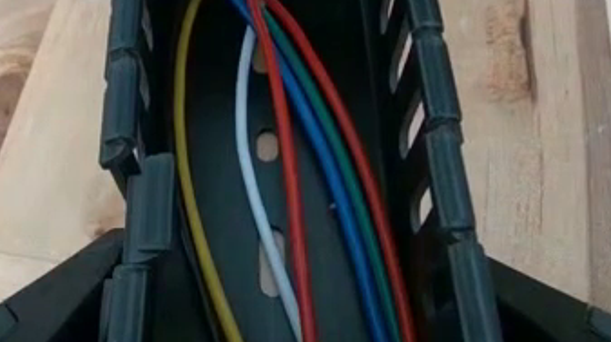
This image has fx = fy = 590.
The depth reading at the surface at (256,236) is 4.2 in.
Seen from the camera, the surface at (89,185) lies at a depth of 4.7 in.
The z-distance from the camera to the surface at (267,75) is 4.6 in.
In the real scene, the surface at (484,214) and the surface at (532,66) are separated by 1.5 in, point to point.
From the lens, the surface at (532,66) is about 5.3 in away.
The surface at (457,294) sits 2.9 in from the camera.
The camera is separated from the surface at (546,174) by 4.8 in.
